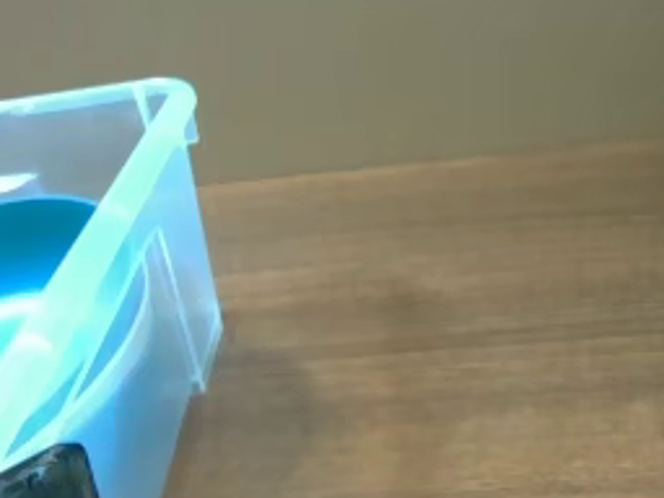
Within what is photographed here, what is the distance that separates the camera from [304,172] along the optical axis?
2.163ft

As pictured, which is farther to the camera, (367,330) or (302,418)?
(367,330)

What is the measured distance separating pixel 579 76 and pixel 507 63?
0.054m

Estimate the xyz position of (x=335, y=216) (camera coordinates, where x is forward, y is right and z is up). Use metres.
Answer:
(0.587, 0.005, 0.022)

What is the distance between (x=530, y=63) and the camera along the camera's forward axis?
0.586 metres

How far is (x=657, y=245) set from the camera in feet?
1.526

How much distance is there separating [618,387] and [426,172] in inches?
10.99

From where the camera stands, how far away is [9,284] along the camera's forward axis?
0.483m

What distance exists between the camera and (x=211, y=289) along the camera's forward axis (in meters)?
0.470

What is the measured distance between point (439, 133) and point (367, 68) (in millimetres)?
72

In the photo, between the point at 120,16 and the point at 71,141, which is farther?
the point at 120,16

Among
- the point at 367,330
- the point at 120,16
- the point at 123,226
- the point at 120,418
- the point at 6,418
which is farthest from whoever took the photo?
the point at 120,16

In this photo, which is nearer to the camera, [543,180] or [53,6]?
[543,180]

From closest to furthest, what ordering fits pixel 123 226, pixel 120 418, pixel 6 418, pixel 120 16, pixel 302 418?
1. pixel 6 418
2. pixel 123 226
3. pixel 120 418
4. pixel 302 418
5. pixel 120 16

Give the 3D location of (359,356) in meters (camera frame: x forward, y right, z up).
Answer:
(0.441, 0.016, -0.054)

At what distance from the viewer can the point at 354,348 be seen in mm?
449

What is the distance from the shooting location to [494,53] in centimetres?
58.6

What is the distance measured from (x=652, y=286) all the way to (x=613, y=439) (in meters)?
0.115

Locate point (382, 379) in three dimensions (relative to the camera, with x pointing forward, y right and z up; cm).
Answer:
(42.0, 2.6, -6.3)

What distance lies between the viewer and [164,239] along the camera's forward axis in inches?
15.45

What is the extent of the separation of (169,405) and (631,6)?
0.391 metres

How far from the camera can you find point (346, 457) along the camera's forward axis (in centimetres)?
38.0

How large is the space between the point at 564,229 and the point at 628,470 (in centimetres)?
20.2
